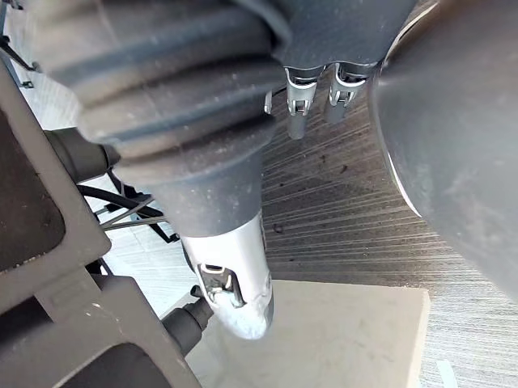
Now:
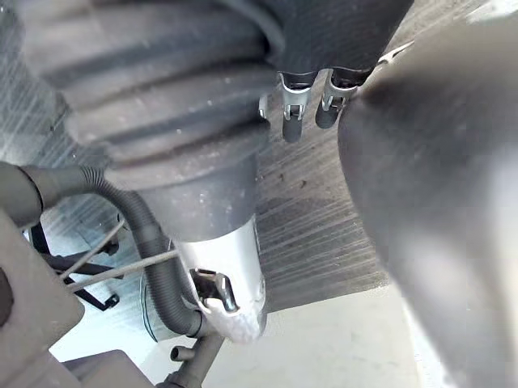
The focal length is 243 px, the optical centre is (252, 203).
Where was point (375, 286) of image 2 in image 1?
[401, 285]
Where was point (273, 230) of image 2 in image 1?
[308, 208]
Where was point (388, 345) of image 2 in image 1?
[389, 341]
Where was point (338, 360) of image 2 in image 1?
[338, 338]
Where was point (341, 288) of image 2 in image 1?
[366, 278]
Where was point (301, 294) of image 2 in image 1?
[326, 273]
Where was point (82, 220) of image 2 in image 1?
hidden
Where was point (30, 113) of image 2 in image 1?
hidden
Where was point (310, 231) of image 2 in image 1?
[344, 217]
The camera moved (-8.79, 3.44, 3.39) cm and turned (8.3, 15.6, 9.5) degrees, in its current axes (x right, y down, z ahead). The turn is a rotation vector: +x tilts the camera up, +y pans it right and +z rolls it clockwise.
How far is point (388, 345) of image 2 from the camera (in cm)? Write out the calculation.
Same point in image 1: (389, 341)
Lens distortion: small
Without the rotation = (389, 341) rotated by (-8.3, -15.6, -9.5) degrees = (342, 352)
Parallax in x = 342 - 388 = -46 px
Pixels from centre = 342 - 252 = 90 px
Depth = (focal length · move right - pixels from centre · move ahead) / parallax = (243 · (-8.79) - 90 · 3.39) / (-46) = (-2135.97 - 305.1) / (-46) = -2441.07 / (-46) = 53.1 cm
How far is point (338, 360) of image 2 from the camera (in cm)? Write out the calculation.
Same point in image 1: (338, 338)
Lens distortion: small
Without the rotation = (338, 338) rotated by (-8.3, -15.6, -9.5) degrees = (297, 365)
Parallax in x = 297 - 338 = -41 px
Pixels from centre = 297 - 252 = 45 px
Depth = (focal length · move right - pixels from centre · move ahead) / parallax = (243 · (-8.79) - 45 · 3.39) / (-41) = (-2135.97 - 152.55) / (-41) = -2288.52 / (-41) = 55.8 cm
